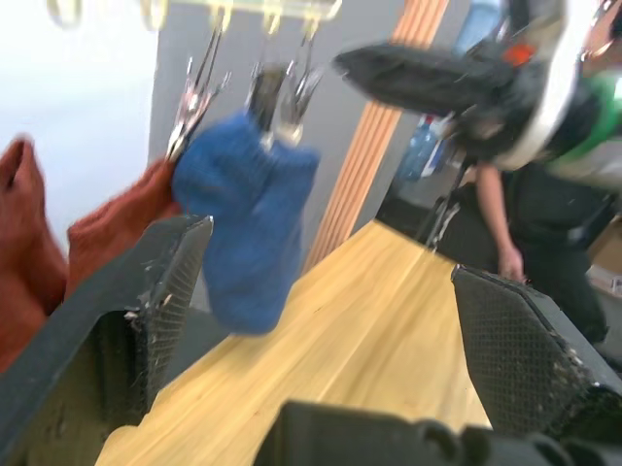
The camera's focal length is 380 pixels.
In the depth comparison of the spot at pixel (115, 373) and the spot at pixel (492, 207), the closer one is the spot at pixel (115, 373).
By my estimate, the spot at pixel (384, 402) is 331 mm from the camera.
The vector from the spot at pixel (372, 57) to the spot at pixel (540, 109) has a length of 91 mm.
